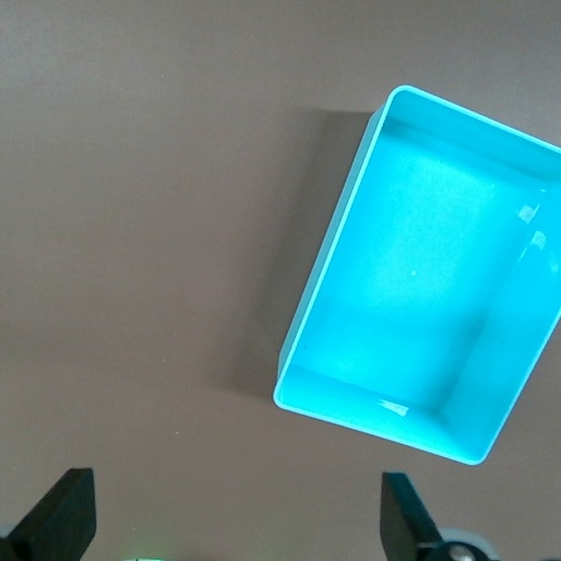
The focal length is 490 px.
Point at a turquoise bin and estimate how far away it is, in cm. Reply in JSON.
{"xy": [466, 228], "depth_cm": 54.8}
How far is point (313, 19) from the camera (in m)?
0.49
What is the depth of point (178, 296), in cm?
55.8
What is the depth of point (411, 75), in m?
0.51
